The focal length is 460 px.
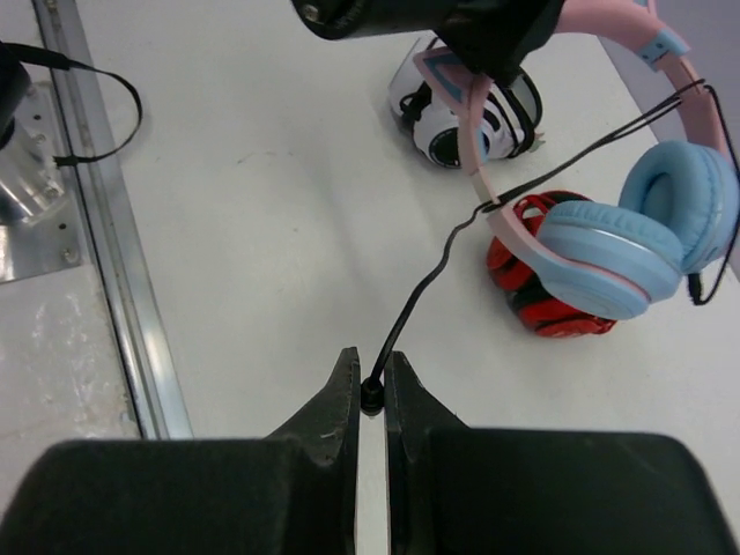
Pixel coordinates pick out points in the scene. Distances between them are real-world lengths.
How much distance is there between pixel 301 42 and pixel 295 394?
418 millimetres

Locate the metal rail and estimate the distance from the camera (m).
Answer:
[115, 290], 0.411 m

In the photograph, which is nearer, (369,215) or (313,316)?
(313,316)

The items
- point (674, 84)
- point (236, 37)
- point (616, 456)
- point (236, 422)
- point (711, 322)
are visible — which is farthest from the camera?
point (711, 322)

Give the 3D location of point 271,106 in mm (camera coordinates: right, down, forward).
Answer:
(-118, -197, 512)

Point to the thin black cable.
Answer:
(424, 282)

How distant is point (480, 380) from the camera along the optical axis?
1.541 feet

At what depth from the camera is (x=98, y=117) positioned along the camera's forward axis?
459mm

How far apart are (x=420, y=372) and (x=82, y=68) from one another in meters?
0.469

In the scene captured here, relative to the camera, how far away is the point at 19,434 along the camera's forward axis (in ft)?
1.173

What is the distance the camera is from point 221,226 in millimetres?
455

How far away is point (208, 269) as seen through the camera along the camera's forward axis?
0.438 meters

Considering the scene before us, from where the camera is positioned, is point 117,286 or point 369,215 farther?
point 369,215

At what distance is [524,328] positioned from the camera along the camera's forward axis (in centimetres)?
50.2

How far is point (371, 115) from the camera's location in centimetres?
54.2

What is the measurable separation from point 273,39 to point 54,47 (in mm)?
228

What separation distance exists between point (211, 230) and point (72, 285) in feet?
0.424

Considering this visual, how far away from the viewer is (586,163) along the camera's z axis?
0.604 metres

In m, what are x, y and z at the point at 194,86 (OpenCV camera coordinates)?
(-0.199, -0.214, 0.497)
